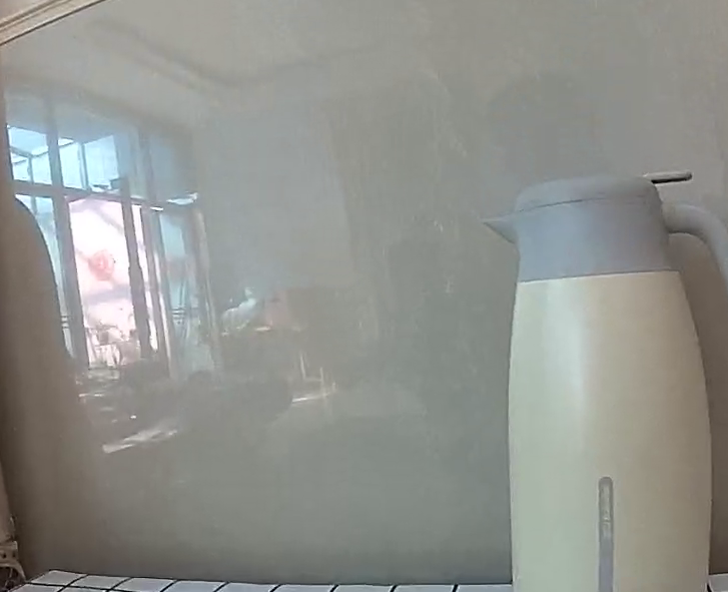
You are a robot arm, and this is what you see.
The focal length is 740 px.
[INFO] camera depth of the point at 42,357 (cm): 66
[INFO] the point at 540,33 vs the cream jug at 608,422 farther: point at 540,33
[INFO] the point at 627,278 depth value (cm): 41
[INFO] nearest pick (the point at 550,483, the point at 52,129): point at 550,483
